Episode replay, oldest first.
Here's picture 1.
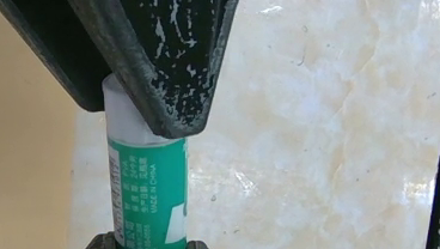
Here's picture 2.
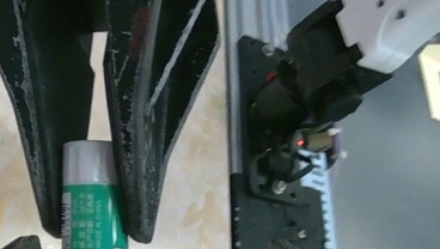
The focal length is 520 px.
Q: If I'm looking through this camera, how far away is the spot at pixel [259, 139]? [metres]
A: The depth is 0.551 m.
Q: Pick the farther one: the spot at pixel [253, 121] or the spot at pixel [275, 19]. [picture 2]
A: That would be the spot at pixel [275, 19].
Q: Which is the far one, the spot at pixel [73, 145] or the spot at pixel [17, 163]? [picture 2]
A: I'd go with the spot at pixel [17, 163].
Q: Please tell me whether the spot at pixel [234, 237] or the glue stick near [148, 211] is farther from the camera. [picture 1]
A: The spot at pixel [234, 237] lies farther out.
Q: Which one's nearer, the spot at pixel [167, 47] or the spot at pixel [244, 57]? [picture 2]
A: Should be the spot at pixel [167, 47].
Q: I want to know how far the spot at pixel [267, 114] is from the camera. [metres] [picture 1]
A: About 0.287 m.
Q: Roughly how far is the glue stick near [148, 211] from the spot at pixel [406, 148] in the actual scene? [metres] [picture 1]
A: Roughly 0.226 m.
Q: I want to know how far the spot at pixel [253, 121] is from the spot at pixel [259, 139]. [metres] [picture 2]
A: About 0.021 m.
